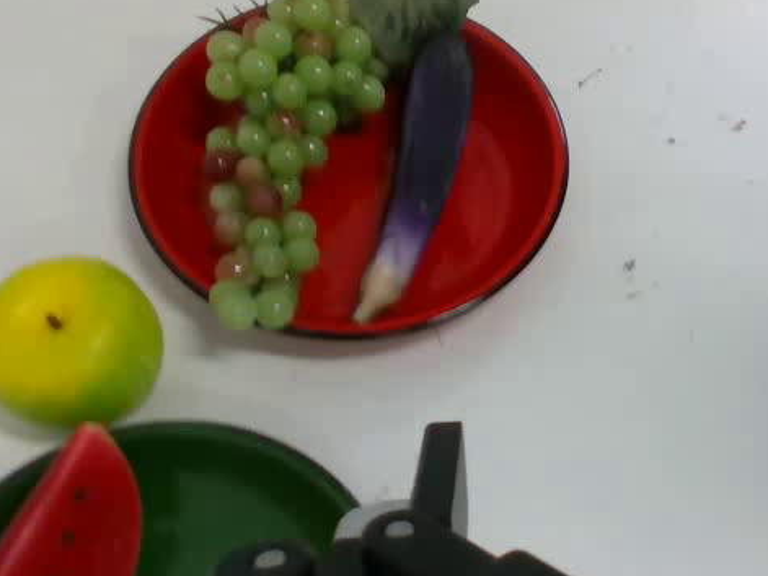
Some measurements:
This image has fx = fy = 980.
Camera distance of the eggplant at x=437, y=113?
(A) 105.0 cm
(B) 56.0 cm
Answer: B
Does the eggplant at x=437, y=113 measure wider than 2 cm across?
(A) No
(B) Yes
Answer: B
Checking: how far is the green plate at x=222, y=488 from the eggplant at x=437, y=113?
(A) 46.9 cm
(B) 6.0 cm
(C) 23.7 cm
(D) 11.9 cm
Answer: C
